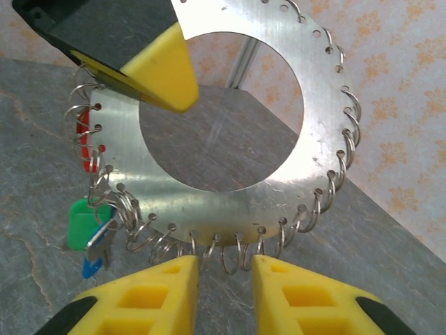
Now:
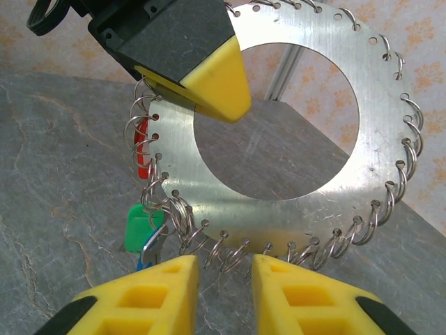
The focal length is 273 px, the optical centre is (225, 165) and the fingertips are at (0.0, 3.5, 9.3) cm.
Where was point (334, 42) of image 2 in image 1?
[280, 34]
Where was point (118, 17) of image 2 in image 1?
out of view
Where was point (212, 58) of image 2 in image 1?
[155, 45]
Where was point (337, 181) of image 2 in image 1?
[282, 171]
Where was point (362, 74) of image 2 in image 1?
[307, 66]
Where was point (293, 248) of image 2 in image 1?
[241, 238]
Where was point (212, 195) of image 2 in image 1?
[159, 188]
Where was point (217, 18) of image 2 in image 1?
[159, 3]
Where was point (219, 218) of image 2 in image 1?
[167, 211]
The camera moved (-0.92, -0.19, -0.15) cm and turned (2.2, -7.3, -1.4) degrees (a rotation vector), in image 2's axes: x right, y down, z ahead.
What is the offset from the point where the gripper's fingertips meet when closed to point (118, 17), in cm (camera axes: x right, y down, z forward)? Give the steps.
Match in image 1: out of view, so can't triangulate
Depth ~ 13.4 cm
Right of the camera = (x - centre x) * depth / focal length = (118 - 225) * 13.4 / 273 = -5.3 cm
Down from the camera = (y - centre y) * depth / focal length = (17 - 165) * 13.4 / 273 = -7.3 cm
From the fingertips = (right, down, depth) - fingertips = (-5.3, -7.3, 13.4) - (0.0, 3.5, 9.3) = (-5.3, -10.8, 4.1) cm
Would closing now pinch that exact spot? no
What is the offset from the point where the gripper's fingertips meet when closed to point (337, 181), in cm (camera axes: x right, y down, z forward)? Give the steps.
Match in image 1: (282, 171)
Lens distortion: small
With the camera's turn undone = (282, 171) rotated by (-2.2, 7.3, 1.4) degrees = (319, 184)
Disparity in x = 319 - 337 = -18 px
Pixels from centre = 319 - 225 = 94 px
Depth = (focal length * move right - pixels from centre * move ahead) / disparity = (273 * (-0.92) - 94 * (-0.15)) / (-18) = (-251.16 - (-14.1)) / (-18) = -237.06 / (-18) = 13.2 cm
Right of the camera = (x - centre x) * depth / focal length = (337 - 225) * 13.2 / 273 = 5.4 cm
Down from the camera = (y - centre y) * depth / focal length = (181 - 165) * 13.2 / 273 = 0.8 cm
From the fingertips = (right, down, depth) - fingertips = (5.4, 0.8, 13.2) - (0.0, 3.5, 9.3) = (5.4, -2.7, 3.9) cm
Would closing now pinch that exact spot? no
